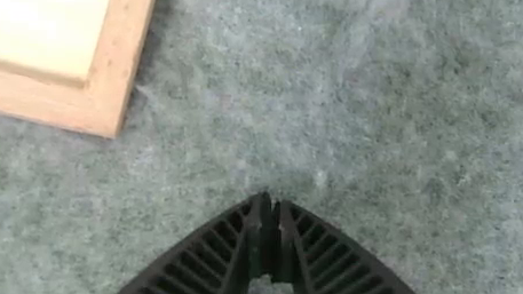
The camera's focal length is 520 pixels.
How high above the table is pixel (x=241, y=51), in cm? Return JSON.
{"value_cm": 0.0}

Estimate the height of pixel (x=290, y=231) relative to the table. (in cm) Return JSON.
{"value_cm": 2.4}

